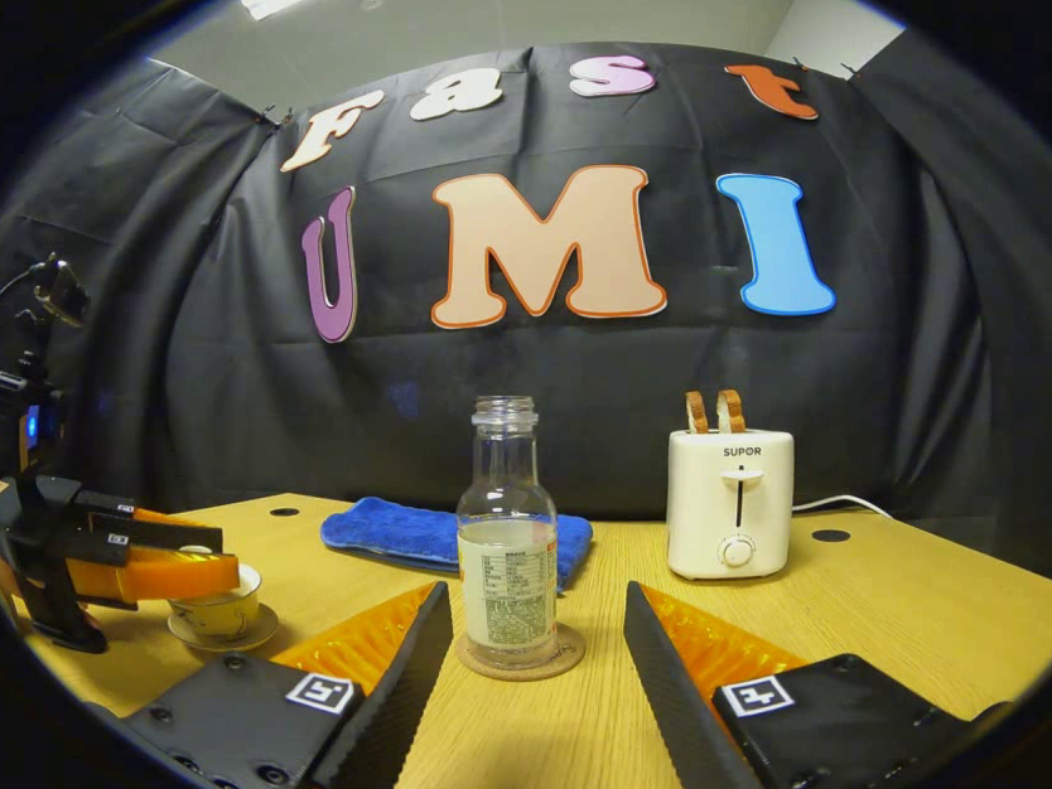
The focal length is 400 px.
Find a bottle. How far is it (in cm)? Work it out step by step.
Pixel: (506, 508)
Edge pixels: (458, 533), (556, 531)
Size in the image = √((556 - 458)² + (533 - 531)²) = 98 px
Real size ≈ 5.6 cm
Depth = focal length × real size / size in the image = 400 × 5.6 / 98 = 22.9 cm
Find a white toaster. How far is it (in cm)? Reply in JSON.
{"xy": [730, 470], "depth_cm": 34.1}
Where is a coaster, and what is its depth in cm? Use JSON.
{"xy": [568, 649], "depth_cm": 24.2}
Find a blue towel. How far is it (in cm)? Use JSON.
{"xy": [382, 529], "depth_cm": 43.2}
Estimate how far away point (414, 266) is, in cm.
65.0
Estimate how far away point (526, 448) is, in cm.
23.1
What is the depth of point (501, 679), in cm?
20.7
